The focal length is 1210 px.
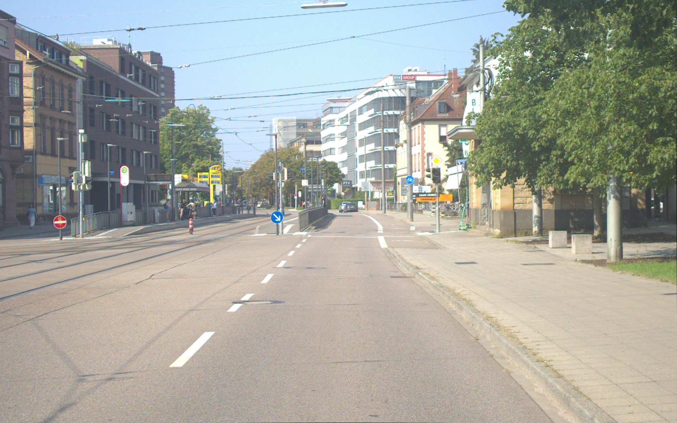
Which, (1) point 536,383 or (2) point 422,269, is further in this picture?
(2) point 422,269

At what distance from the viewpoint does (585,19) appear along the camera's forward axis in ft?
50.5

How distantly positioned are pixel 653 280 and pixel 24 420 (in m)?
13.6

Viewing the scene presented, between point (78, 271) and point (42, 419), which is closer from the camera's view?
point (42, 419)

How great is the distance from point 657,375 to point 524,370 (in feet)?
6.02

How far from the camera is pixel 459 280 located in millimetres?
21886

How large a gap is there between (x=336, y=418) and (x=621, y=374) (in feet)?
8.30

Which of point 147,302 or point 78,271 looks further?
point 78,271

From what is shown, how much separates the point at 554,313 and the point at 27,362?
21.4ft

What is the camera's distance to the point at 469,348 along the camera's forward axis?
1263cm

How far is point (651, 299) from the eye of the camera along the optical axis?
633 inches

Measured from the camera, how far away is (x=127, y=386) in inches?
392

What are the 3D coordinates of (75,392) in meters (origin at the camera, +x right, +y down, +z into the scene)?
(-2.11, 1.48, 9.77)

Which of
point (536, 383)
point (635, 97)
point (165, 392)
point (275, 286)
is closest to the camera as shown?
point (165, 392)

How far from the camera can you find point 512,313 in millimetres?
15282

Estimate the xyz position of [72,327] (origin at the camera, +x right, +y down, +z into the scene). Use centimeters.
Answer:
(-326, 148, 1491)

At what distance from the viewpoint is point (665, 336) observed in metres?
11.9

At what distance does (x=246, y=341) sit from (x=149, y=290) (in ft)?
28.7

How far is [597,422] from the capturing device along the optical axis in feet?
26.4

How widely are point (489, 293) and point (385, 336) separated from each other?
5.32 m

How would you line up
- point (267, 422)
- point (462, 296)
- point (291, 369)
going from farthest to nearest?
point (462, 296), point (291, 369), point (267, 422)

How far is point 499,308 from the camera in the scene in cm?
1599

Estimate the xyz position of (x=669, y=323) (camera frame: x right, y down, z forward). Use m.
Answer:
(3.62, 1.26, 13.12)
